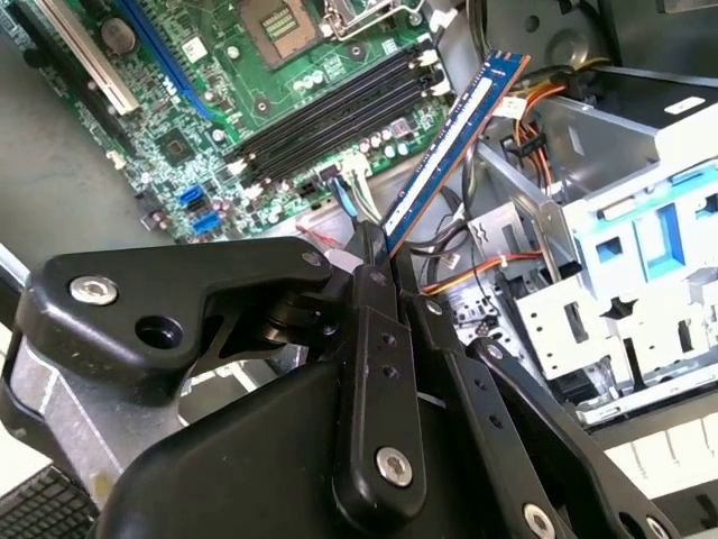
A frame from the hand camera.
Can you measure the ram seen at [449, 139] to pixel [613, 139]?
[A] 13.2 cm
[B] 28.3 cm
A
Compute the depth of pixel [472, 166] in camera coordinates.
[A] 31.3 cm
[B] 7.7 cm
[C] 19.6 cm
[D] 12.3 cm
A
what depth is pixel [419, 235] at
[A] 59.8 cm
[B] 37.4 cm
B
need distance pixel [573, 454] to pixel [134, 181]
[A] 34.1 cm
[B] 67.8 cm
A
